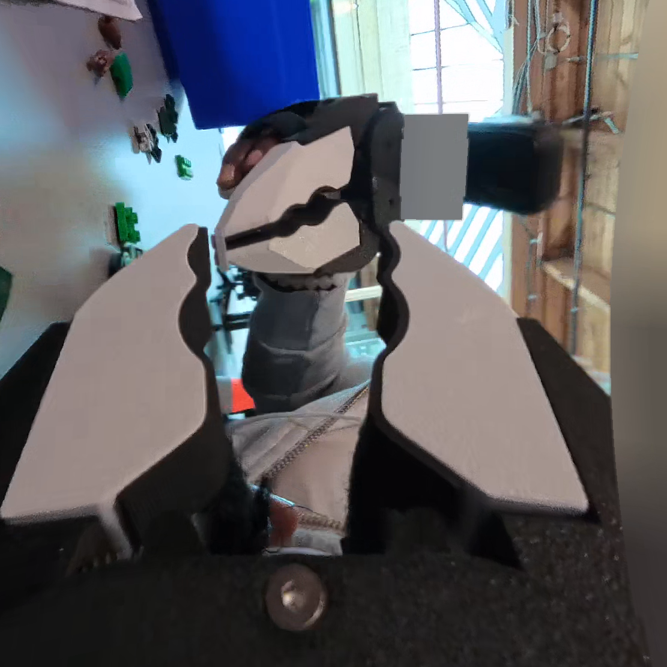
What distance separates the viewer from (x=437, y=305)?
0.318 ft

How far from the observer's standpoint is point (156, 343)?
86 mm

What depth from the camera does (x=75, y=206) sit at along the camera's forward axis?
0.150 m

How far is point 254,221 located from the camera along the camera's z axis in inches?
7.50

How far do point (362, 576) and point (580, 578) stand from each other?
0.025m

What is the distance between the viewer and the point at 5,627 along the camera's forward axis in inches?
1.98

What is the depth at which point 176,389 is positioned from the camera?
0.079 m

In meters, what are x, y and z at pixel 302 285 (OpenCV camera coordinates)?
(-0.026, -0.042, 0.371)

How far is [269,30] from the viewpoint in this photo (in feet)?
1.025

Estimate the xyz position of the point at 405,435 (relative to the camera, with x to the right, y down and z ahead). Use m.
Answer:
(0.010, 0.013, 0.074)

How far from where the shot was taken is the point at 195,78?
1.087ft

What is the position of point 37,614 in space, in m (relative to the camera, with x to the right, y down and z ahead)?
(-0.030, 0.027, 0.051)

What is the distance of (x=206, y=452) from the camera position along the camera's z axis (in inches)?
2.90
